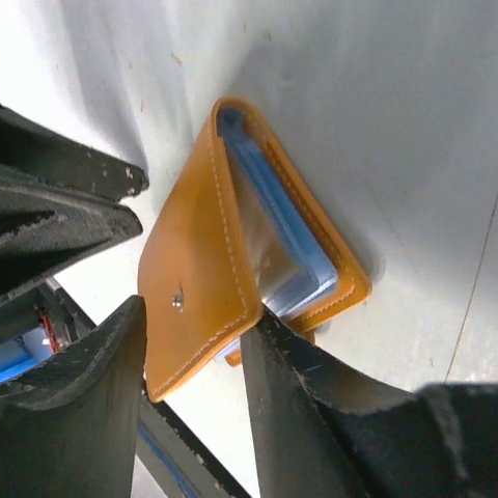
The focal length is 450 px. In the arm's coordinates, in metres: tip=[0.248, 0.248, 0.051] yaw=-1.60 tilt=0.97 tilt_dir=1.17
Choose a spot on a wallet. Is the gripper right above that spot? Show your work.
Wallet: pixel (211, 251)
Spot straight below the gripper: (193, 302)
Error right in the image ≈ 0.004 m
Error up in the image ≈ 0.021 m
Image right, in the arm's axes = (cos(yaw), sin(yaw)) = (cos(-1.60), sin(-1.60)) = (-0.029, -1.000)
Image up, in the arm's axes = (-sin(yaw), cos(yaw)) = (1.000, -0.029)
Move = error right × image right + error up × image up = 0.004 × (-0.029, -1.000) + 0.021 × (1.000, -0.029) = (0.021, -0.005) m
Target = tip + move = (0.248, 0.248) + (0.021, -0.005) = (0.269, 0.243) m
Distance to move = √(0.021² + (-0.005)²) = 0.022 m
Lined up (within 0.02 m)? 0.022 ≥ 0.02, so no
